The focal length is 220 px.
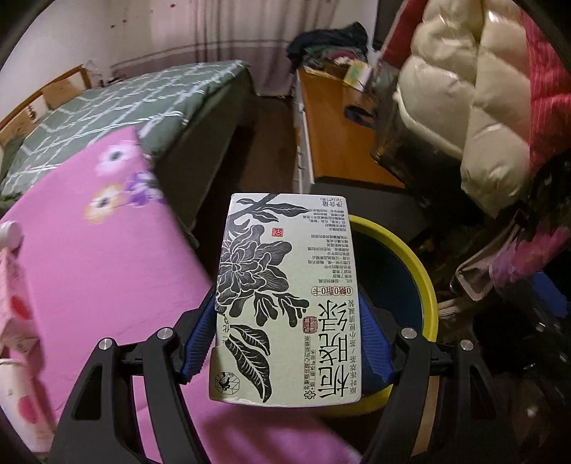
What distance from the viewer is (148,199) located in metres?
0.200

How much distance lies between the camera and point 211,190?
1322mm

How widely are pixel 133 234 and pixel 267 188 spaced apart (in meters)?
1.243

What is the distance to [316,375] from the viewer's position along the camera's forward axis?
7.7cm

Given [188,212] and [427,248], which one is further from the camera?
[188,212]

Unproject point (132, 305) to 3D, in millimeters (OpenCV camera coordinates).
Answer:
(-119, 56, 137)

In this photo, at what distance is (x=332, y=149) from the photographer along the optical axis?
23.94 inches

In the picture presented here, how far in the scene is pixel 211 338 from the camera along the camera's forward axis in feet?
0.288

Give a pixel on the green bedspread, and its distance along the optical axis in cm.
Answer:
(136, 114), 73.8 cm

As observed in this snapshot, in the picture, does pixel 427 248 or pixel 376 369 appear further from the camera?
pixel 427 248

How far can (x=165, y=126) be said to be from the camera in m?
0.625

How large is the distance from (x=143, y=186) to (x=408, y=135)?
0.577 m

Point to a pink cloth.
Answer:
[89, 257]

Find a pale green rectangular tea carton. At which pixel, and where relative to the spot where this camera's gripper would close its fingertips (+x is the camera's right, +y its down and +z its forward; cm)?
[287, 303], offset (0.2, -0.4, -3.6)

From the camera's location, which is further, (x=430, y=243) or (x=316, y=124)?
(x=316, y=124)

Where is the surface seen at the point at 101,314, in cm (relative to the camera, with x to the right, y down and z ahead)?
(-15.1, 6.6, 12.7)

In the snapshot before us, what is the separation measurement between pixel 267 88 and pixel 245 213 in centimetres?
275.6

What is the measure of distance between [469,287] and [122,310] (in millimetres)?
472

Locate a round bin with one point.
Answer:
(427,286)

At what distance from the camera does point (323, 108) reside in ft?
2.705

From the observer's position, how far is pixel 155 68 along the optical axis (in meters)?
1.840
